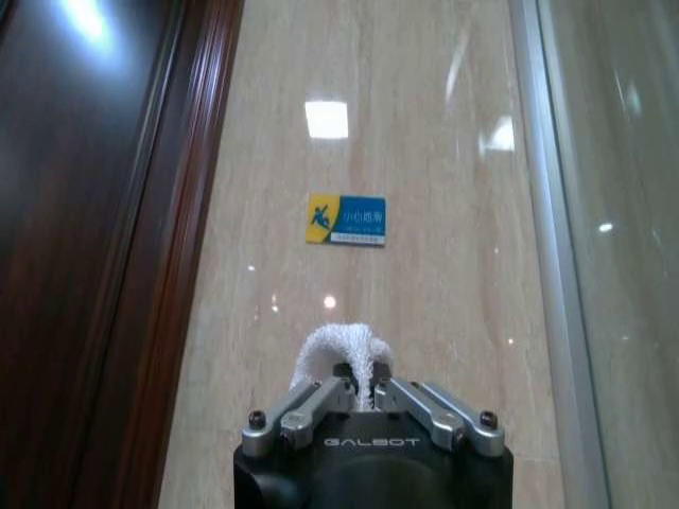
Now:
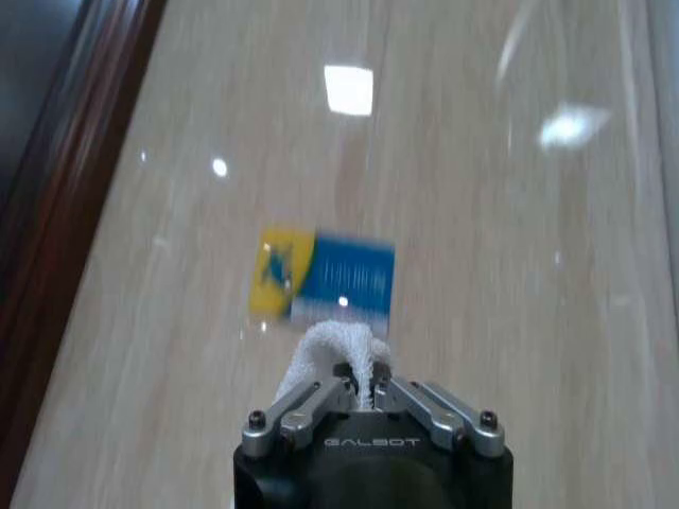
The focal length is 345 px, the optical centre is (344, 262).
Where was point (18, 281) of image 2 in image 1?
[173, 237]
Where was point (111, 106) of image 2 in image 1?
[209, 135]
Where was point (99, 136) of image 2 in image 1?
[204, 152]
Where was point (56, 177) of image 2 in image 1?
[185, 178]
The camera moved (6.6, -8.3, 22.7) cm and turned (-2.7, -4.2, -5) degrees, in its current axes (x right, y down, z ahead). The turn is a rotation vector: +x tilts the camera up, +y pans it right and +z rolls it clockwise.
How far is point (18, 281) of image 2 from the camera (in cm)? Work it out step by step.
In image 1: (173, 237)
Lens distortion: small
Without the rotation = (173, 237) rotated by (2.7, 4.2, 5) degrees = (206, 208)
Shift in x = 206 - 18 = 188 px
Pixels from centre = 206 - 344 = -138 px
Depth = (focal length · move right - pixels from centre · move ahead) / shift = (345 · 6.6 - (-138) · 22.7) / 188 = (2277 - (-3132.6)) / 188 = 5409.6 / 188 = 28.8 cm
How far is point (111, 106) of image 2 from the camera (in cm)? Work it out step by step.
In image 1: (209, 135)
Lens distortion: small, but non-square pixels can throw off triangulation
Depth ≈ 33.5 cm
